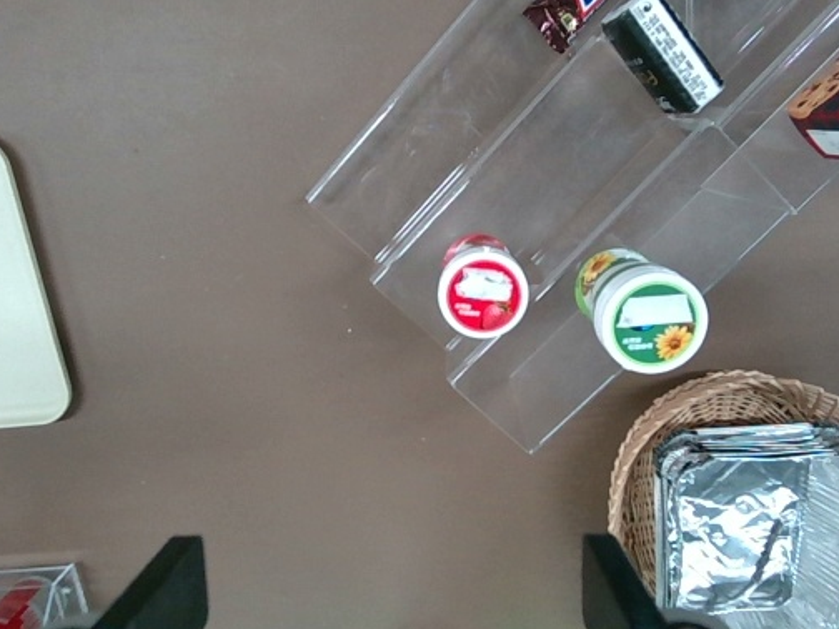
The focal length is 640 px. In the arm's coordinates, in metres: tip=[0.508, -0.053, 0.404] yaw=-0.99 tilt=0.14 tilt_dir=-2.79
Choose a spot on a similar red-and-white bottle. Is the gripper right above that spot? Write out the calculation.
Similar red-and-white bottle: pixel (480, 290)
Spot straight below the gripper: (434, 304)
Error right in the image ≈ 0.027 m
Error up in the image ≈ 0.009 m
Image right, in the arm's axes = (cos(yaw), sin(yaw)) = (cos(-0.99), sin(-0.99)) = (0.549, -0.836)
Image up, in the arm's axes = (-sin(yaw), cos(yaw)) = (0.836, 0.549)
Move = error right × image right + error up × image up = 0.027 × (0.549, -0.836) + 0.009 × (0.836, 0.549) = (0.022, -0.018) m
Target = tip + move = (0.508, -0.053) + (0.022, -0.018) = (0.530, -0.071) m
Length of the move = √(0.022² + (-0.018)²) = 0.028 m
Lined up (within 0.02 m)? 0.028 ≥ 0.02, so no
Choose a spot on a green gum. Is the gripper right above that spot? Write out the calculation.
Green gum: pixel (648, 313)
Spot straight below the gripper: (434, 304)
Error right in the image ≈ 0.109 m
Error up in the image ≈ 0.008 m
Image right, in the arm's axes = (cos(yaw), sin(yaw)) = (cos(-0.99), sin(-0.99)) = (0.549, -0.836)
Image up, in the arm's axes = (-sin(yaw), cos(yaw)) = (0.836, 0.549)
Move = error right × image right + error up × image up = 0.109 × (0.549, -0.836) + 0.008 × (0.836, 0.549) = (0.067, -0.087) m
Target = tip + move = (0.508, -0.053) + (0.067, -0.087) = (0.575, -0.140) m
Length of the move = √(0.067² + (-0.087)²) = 0.110 m
Lined up (within 0.02 m)? 0.110 ≥ 0.02, so no
